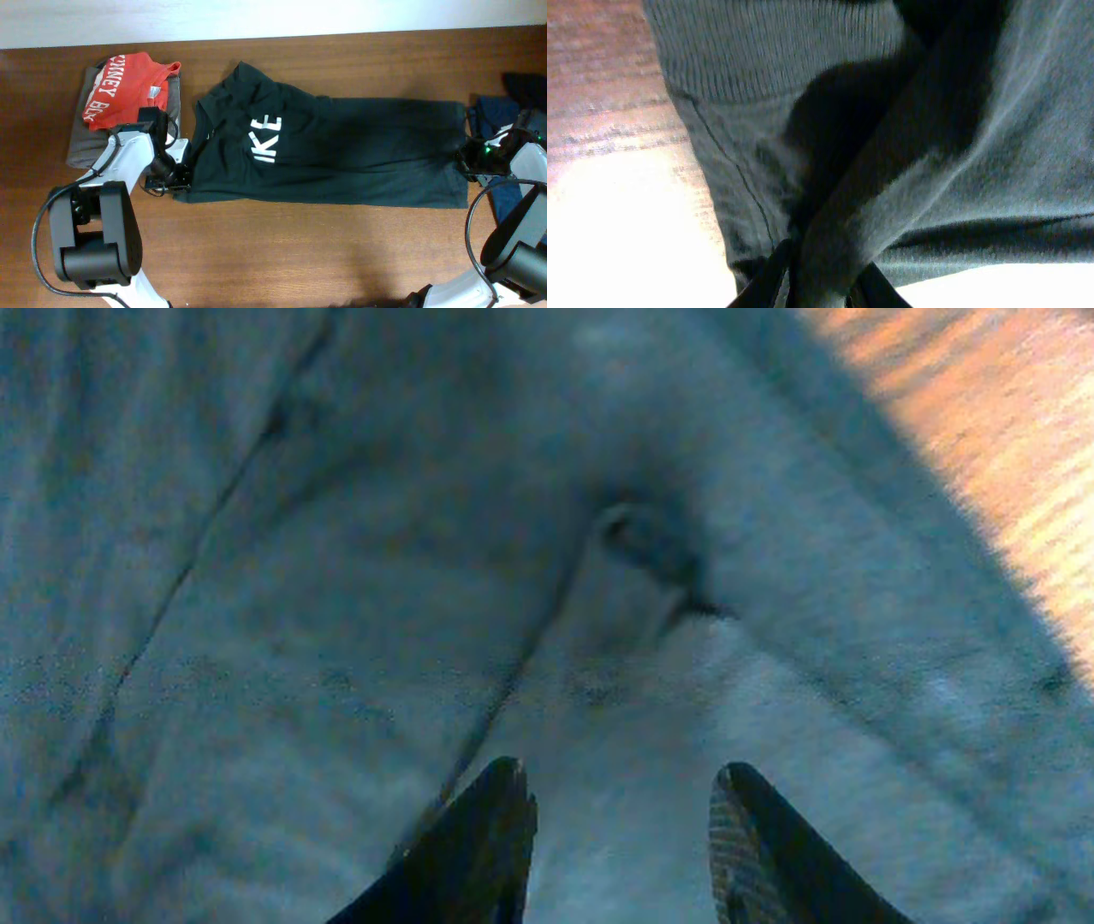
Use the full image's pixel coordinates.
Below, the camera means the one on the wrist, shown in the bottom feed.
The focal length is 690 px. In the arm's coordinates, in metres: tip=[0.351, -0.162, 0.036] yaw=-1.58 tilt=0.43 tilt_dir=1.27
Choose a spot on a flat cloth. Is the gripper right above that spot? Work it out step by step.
Flat cloth: pixel (477, 545)
Spot straight below the gripper: (707, 664)
Offset right in the image ≈ -0.049 m
Offset up in the image ≈ 0.018 m
Image right, in the arm's axes = (cos(yaw), sin(yaw)) = (cos(-1.58), sin(-1.58)) = (-0.009, -1.000)
Image up, in the arm's axes = (-sin(yaw), cos(yaw)) = (1.000, -0.009)
Move = offset right · image right + offset up · image up = -0.049 · (-0.009, -1.000) + 0.018 · (1.000, -0.009) = (0.018, 0.049) m
New position = tip + move = (0.351, -0.162) + (0.018, 0.049) = (0.369, -0.113) m
Distance to move = √(0.018² + 0.049²) = 0.052 m
Lined up (within 0.02 m)? 0.052 ≥ 0.02, so no
